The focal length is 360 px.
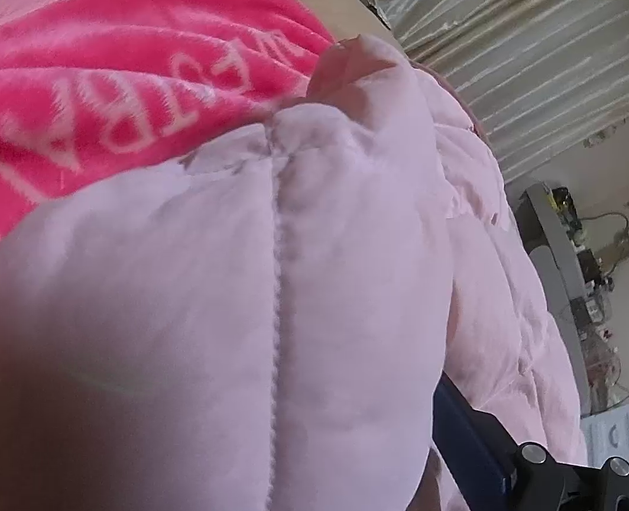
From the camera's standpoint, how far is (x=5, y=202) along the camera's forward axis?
3.70 inches

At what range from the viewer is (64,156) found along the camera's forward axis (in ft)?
0.391

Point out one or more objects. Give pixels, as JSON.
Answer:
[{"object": "pale pink quilted jacket", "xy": [208, 343]}]

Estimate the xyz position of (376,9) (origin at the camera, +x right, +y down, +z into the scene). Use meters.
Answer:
(0.433, -1.515, 1.866)

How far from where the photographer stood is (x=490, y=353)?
12.4 centimetres

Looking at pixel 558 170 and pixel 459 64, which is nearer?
pixel 459 64

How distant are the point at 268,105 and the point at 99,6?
14.1 centimetres

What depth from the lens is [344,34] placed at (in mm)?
638

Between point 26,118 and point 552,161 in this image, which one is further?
point 552,161

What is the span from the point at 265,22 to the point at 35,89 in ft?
0.873

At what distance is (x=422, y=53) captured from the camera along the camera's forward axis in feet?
6.747

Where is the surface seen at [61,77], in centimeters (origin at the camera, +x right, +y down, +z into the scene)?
(-10.2, -7.7, 11.2)

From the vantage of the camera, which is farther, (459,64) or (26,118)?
(459,64)

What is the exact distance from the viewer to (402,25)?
200.6 cm

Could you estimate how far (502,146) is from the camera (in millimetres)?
2324

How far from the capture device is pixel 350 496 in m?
0.060

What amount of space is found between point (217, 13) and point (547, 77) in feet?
8.428

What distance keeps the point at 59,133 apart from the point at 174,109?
64 millimetres
